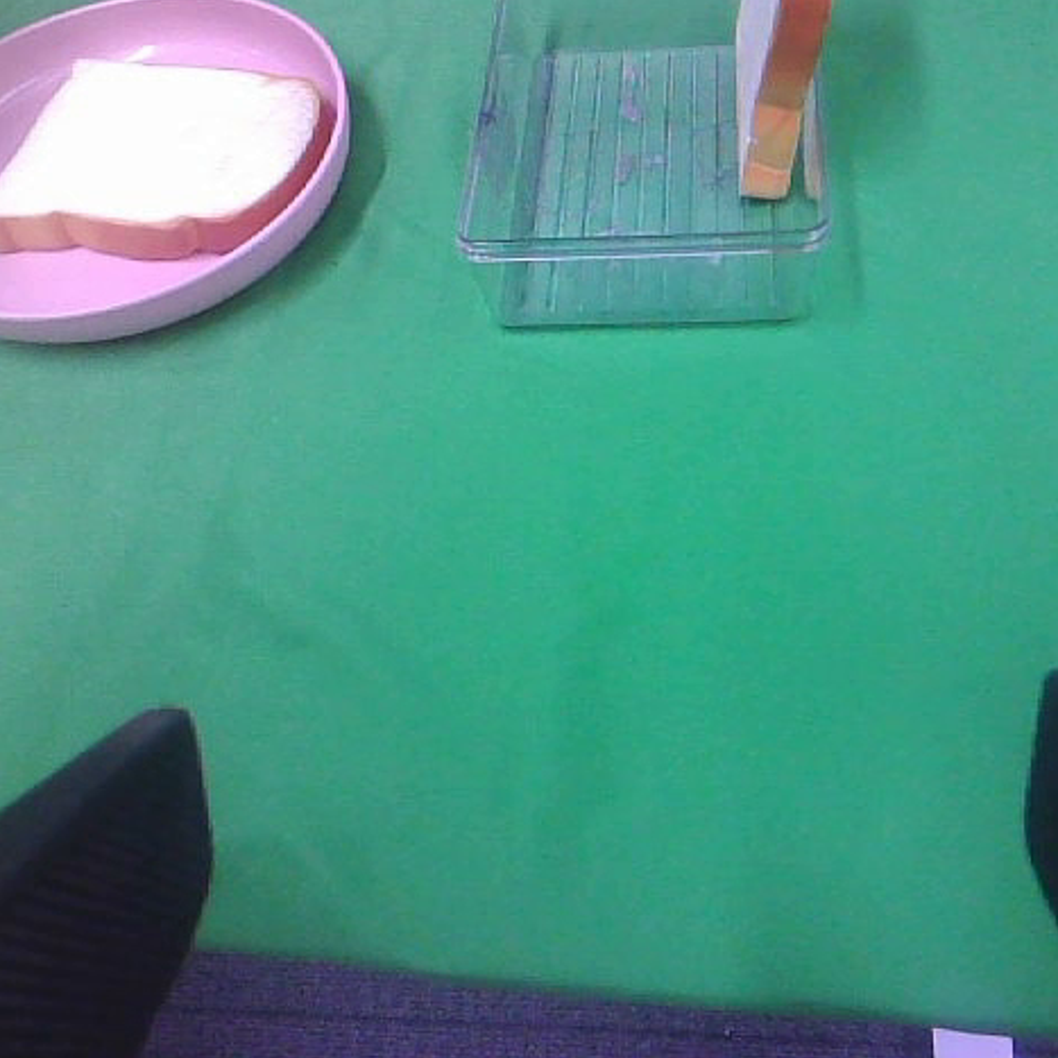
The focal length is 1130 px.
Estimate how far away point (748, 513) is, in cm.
37.6
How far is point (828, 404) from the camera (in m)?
0.398
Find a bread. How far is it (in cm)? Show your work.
Position in the image: (146, 164)
Edge pixels: (16, 153), (312, 171)
Apparent size = sqrt((312 - 16)**2 + (171 - 153)**2) = 297 px
True size ~ 12.4 cm
Distance = focal length * true size / apparent size = 1130 * 12.4 / 297 = 47.2 cm
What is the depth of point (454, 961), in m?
0.306
